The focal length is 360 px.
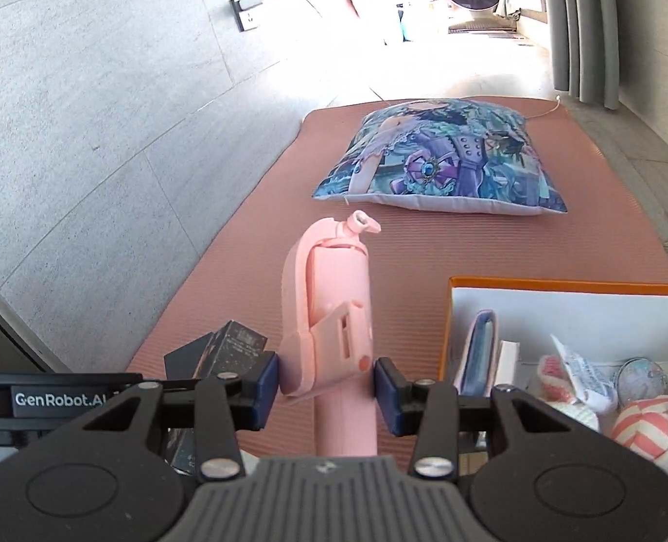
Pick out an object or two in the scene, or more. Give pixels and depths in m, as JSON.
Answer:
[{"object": "orange container", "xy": [578, 285], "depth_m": 0.236}, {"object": "pink selfie stick", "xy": [330, 319], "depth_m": 0.121}]

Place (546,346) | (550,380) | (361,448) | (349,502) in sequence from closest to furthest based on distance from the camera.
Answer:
1. (349,502)
2. (361,448)
3. (550,380)
4. (546,346)

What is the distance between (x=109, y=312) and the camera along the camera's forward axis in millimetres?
428

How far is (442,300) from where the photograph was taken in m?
0.412

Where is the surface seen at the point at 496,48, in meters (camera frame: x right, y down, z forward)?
(0.879, -1.206, 1.560)

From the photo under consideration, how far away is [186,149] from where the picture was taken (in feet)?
1.860

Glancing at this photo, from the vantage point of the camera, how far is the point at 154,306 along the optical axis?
0.512 meters

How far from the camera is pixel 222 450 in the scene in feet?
0.195

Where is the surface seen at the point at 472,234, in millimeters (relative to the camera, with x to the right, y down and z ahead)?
(193, -51, 481)

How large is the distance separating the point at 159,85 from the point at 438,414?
61.0cm

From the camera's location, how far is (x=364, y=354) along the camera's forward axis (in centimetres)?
11.0

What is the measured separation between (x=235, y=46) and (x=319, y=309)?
756 mm

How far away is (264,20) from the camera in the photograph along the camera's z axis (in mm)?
751

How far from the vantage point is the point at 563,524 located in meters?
0.038

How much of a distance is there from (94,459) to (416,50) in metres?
2.216

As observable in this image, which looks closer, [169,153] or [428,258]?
[428,258]

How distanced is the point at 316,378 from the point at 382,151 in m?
0.440

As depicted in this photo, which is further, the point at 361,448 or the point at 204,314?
the point at 204,314
